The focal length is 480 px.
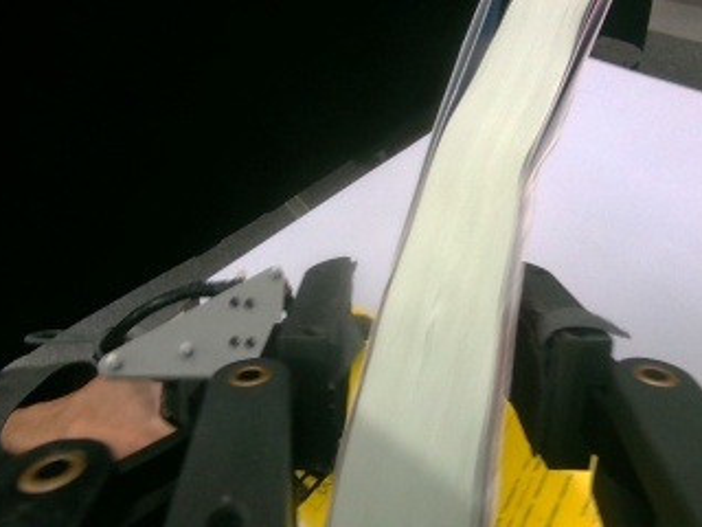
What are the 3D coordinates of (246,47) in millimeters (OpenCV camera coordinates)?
(-235, -491, 1094)

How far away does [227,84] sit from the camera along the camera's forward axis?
43.93 inches

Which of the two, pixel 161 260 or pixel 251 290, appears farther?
pixel 161 260

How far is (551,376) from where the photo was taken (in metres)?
0.072

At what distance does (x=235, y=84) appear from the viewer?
44.34 inches

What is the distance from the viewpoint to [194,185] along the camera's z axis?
120.2cm

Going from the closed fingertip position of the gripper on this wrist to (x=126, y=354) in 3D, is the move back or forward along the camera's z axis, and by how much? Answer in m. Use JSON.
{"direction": "forward", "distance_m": 0.087}

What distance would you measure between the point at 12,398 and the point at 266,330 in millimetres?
190

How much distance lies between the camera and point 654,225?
0.355 metres

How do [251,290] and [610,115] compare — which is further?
[610,115]

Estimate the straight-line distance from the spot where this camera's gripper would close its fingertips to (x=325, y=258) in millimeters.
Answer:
352

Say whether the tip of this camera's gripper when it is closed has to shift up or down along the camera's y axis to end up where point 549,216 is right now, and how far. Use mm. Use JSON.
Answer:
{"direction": "up", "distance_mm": 47}

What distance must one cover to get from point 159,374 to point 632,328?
29.2cm

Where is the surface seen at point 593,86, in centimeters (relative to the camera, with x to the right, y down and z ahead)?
(25.4, -18.6, 48.4)

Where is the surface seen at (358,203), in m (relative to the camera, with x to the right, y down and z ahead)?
(0.009, -0.063, 0.498)

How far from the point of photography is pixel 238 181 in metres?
1.252

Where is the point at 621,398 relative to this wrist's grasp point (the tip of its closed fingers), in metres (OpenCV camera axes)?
(0.022, 0.012, -0.048)

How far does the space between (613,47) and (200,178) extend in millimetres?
1391

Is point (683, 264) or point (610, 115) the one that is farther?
point (610, 115)

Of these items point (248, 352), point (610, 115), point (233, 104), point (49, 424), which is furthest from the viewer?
point (233, 104)

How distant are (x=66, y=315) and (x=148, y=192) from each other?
0.374 metres

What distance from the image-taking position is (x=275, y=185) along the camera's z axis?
1318 mm

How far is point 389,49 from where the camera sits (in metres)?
1.268

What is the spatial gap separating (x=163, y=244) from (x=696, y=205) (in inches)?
45.49

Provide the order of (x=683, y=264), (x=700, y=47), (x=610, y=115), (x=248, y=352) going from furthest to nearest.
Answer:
(x=700, y=47)
(x=610, y=115)
(x=683, y=264)
(x=248, y=352)

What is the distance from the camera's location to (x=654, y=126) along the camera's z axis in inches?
16.52

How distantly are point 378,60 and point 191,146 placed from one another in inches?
21.07
